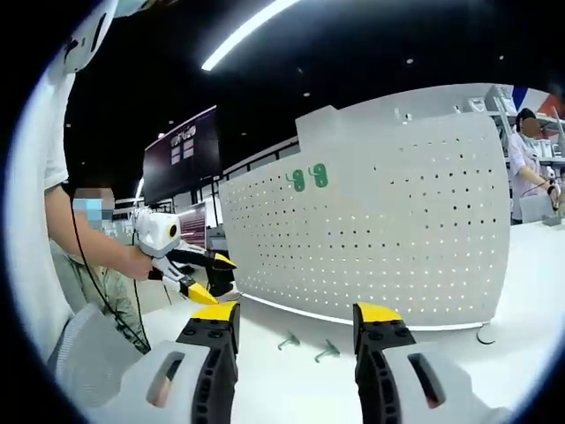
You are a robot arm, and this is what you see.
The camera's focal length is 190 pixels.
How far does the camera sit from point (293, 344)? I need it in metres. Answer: 0.308 metres.
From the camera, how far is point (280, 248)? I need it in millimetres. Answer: 433 millimetres.
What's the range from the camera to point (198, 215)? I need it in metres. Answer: 0.815 metres.
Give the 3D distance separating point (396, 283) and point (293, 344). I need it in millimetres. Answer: 227 millimetres.
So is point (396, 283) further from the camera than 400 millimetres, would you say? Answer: No.
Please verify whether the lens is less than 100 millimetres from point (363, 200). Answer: No.
